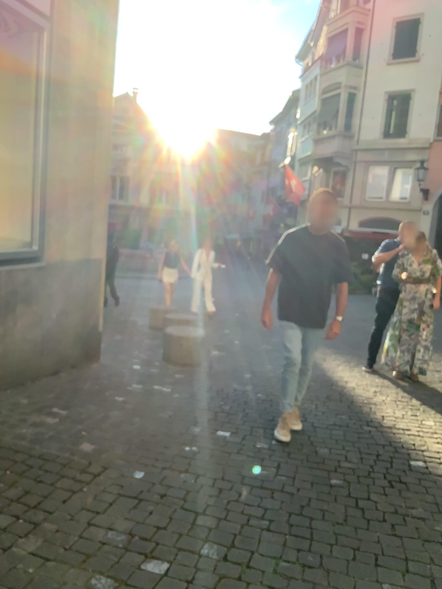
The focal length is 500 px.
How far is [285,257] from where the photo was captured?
374cm

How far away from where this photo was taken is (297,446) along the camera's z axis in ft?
11.4

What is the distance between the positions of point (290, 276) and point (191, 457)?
1.49 m

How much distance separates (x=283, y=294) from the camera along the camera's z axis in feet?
12.4

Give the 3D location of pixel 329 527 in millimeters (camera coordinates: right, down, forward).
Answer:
(544, 1193, 2480)

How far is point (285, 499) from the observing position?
2.71 m

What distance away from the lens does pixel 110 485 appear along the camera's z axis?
2.66 meters

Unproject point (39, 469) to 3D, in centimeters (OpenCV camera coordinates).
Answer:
(-100, 100, 274)

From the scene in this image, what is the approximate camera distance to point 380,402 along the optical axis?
4715 millimetres

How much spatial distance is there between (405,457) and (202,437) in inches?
55.4

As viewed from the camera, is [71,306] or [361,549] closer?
[361,549]

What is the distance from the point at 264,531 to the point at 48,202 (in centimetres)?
328

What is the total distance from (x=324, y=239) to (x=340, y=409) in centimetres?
160

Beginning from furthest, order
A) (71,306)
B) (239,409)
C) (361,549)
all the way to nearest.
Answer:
(71,306) → (239,409) → (361,549)

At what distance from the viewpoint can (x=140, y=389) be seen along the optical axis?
443 cm

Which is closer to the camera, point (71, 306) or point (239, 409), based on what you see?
point (239, 409)

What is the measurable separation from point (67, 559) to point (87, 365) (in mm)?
2977

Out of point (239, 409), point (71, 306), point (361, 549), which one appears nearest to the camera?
point (361, 549)

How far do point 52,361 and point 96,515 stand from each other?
97.1 inches

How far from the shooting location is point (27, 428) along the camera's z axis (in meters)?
3.25

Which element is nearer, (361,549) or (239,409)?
(361,549)

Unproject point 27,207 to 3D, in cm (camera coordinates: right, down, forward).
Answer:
(-171, -72, 441)

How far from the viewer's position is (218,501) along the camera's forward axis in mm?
2621
